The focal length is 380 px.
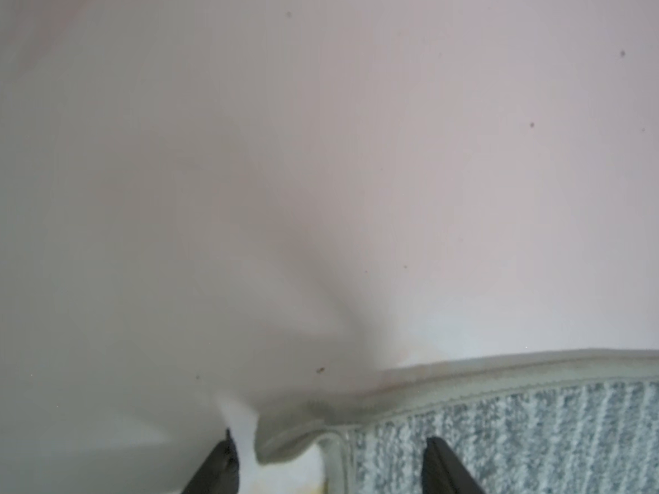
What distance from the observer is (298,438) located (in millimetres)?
104

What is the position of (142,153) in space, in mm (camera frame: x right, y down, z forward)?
(-38, -18, 78)

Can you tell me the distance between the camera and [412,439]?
11.7 centimetres

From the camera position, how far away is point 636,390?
0.151 metres

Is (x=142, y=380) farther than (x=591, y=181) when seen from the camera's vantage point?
No

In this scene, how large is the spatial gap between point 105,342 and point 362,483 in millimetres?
81

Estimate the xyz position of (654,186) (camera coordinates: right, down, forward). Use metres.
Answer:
(0.116, -0.020, 0.133)

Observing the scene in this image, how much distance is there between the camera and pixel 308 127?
0.288 feet

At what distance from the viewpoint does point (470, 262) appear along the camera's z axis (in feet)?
0.367

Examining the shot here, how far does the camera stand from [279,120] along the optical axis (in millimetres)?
85

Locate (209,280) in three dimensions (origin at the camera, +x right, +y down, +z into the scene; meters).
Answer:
(-0.028, 0.007, 0.087)

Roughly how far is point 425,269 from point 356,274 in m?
0.021

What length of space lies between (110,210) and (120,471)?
0.058 meters

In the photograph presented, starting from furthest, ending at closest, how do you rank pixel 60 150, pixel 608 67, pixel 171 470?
pixel 608 67 → pixel 171 470 → pixel 60 150

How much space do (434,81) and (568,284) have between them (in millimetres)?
81

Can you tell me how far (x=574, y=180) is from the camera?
120 millimetres

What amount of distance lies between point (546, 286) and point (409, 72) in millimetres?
80

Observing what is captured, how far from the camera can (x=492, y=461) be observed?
131 millimetres

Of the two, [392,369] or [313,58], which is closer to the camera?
[313,58]

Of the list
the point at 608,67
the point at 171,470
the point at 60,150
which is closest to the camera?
the point at 60,150

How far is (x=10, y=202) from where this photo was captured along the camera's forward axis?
7.2 centimetres

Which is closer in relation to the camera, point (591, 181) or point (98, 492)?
point (98, 492)

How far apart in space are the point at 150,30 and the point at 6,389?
0.243 feet
